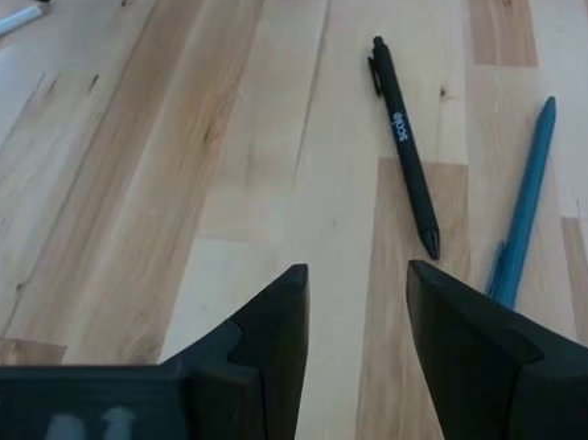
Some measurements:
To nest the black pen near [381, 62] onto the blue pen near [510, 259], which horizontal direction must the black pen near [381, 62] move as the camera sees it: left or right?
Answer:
right
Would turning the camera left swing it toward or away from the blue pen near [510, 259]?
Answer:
away from
